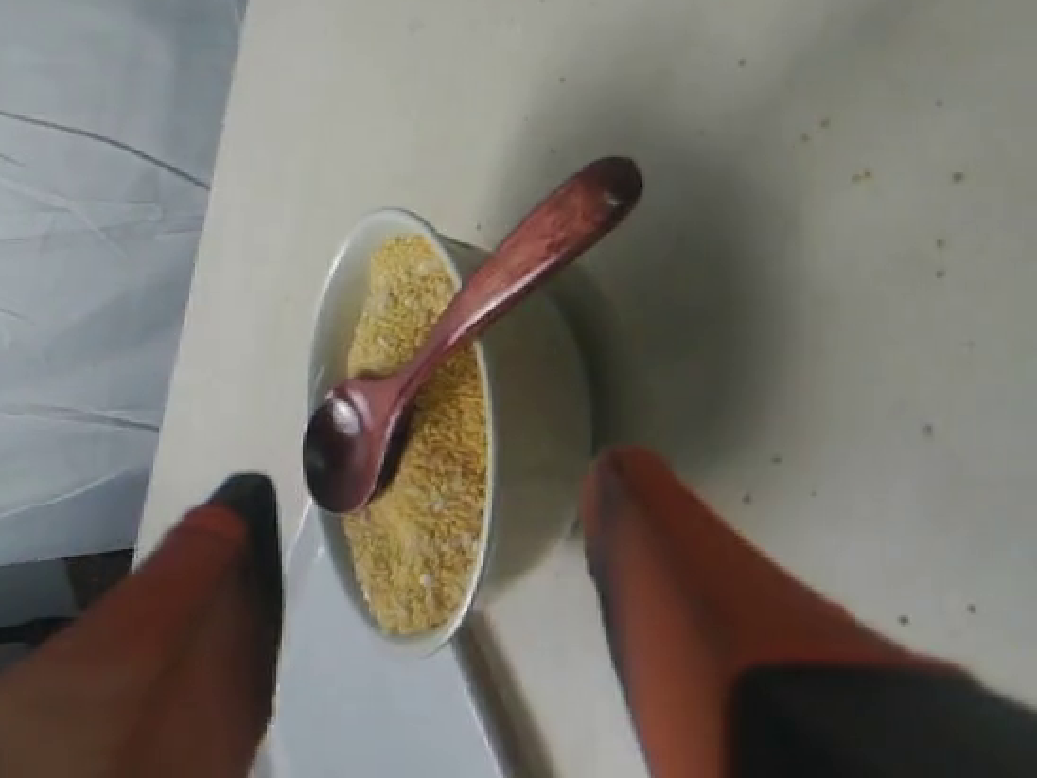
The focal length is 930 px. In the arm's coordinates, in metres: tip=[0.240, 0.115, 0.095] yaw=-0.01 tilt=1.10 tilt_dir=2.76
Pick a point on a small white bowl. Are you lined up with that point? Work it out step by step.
Small white bowl: at (534, 385)
Going straight down, the gripper lands at: (963, 469)
Error right in the picture ≈ -0.087 m
Error up in the picture ≈ 0.006 m
Picture right, in the arm's axes = (cos(yaw), sin(yaw)) = (cos(-0.01), sin(-0.01)) = (1.000, -0.010)
Picture up, in the arm's axes = (-sin(yaw), cos(yaw)) = (0.010, 1.000)
Move = error right · picture right + error up · picture up = -0.087 · (1.000, -0.010) + 0.006 · (0.010, 1.000) = (-0.087, 0.007) m
Goal = tip + move = (0.240, 0.115) + (-0.087, 0.007) = (0.153, 0.122) m
Length of the move = √((-0.087)² + 0.007²) = 0.087 m
Lined up (within 0.02 m)? 0.087 ≥ 0.02, so no
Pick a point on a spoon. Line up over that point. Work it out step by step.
Spoon: at (358, 432)
Going straight down, the gripper lands at: (963, 469)
Error right in the picture ≈ -0.150 m
Error up in the picture ≈ -0.015 m, ignoring height (the point only appears above the landing spot because of the viewpoint)
Picture right, in the arm's axes = (cos(yaw), sin(yaw)) = (cos(-0.01), sin(-0.01)) = (1.000, -0.010)
Picture up, in the arm's axes = (-sin(yaw), cos(yaw)) = (0.010, 1.000)
Move = error right · picture right + error up · picture up = -0.150 · (1.000, -0.010) + (-0.015) · (0.010, 1.000) = (-0.150, -0.013) m
Goal = tip + move = (0.240, 0.115) + (-0.150, -0.013) = (0.090, 0.102) m
Length of the move = √((-0.150)² + (-0.013)²) = 0.151 m
Already lined up (within 0.02 m)? 0.151 ≥ 0.02, so no
